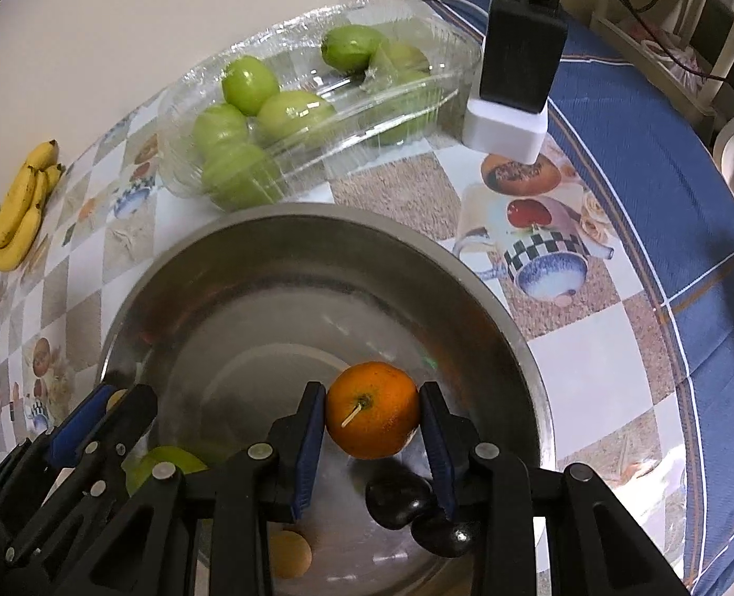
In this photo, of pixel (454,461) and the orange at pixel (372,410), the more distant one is the orange at pixel (372,410).
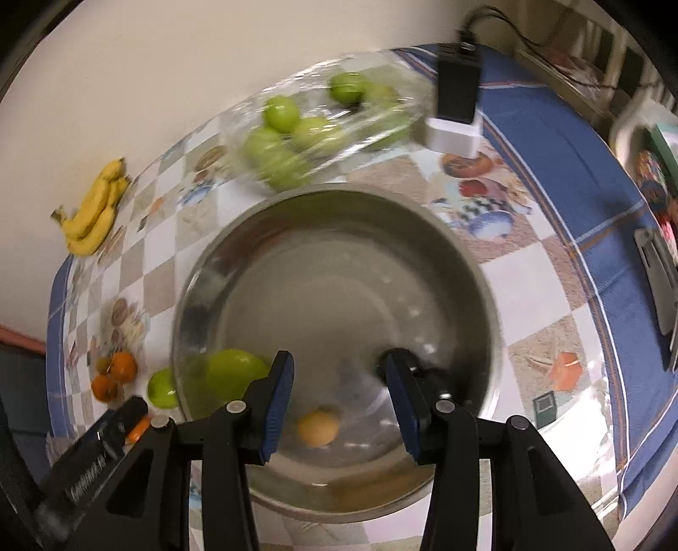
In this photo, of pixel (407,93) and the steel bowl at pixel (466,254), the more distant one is pixel (407,93).
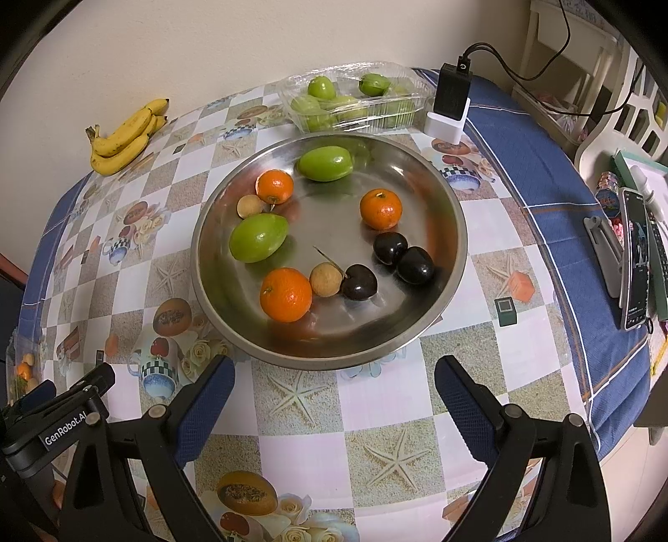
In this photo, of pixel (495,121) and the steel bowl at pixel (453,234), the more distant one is pixel (495,121).
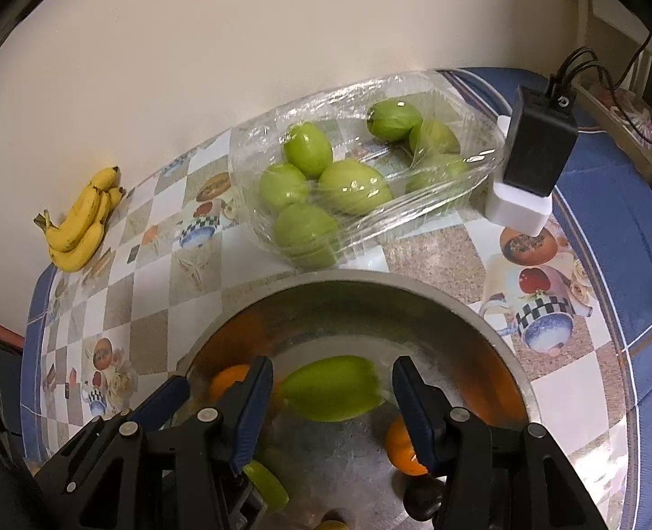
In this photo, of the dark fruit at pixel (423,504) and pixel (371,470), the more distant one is pixel (371,470).
